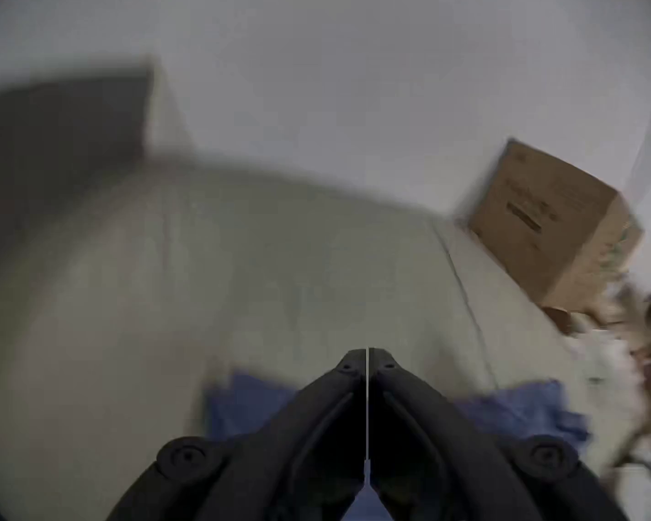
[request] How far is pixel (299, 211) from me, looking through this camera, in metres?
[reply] roughly 0.706 metres
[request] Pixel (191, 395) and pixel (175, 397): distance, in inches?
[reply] roughly 0.8 inches
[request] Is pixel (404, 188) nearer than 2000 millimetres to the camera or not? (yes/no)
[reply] yes
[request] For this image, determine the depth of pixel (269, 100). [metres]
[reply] roughly 0.809 metres
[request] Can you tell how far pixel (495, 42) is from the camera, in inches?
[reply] roughly 24.8 inches
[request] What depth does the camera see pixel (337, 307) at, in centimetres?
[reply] roughly 44.9 centimetres
